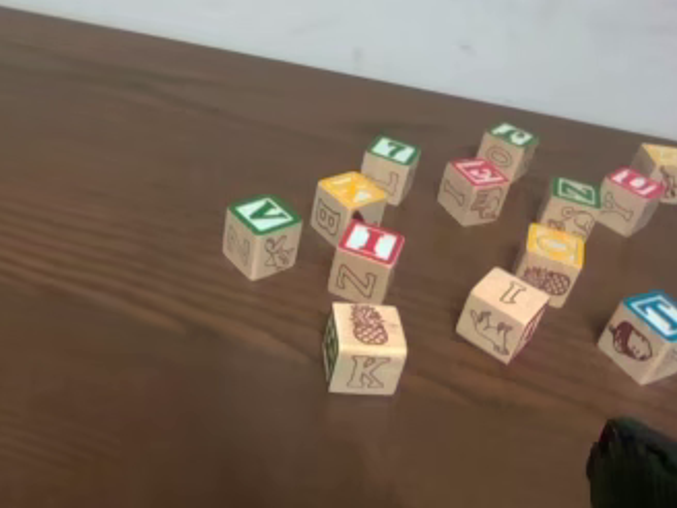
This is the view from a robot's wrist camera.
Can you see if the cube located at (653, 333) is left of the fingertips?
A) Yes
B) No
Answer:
B) No
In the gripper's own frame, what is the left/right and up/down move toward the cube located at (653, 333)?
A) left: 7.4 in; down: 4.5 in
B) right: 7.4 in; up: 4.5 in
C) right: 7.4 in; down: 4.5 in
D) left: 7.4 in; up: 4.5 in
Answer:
C) right: 7.4 in; down: 4.5 in
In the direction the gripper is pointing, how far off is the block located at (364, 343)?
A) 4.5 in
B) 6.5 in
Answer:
B) 6.5 in
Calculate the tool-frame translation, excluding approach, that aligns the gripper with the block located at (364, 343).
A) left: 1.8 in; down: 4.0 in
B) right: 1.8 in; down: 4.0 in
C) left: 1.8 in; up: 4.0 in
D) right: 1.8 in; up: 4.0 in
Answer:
B) right: 1.8 in; down: 4.0 in
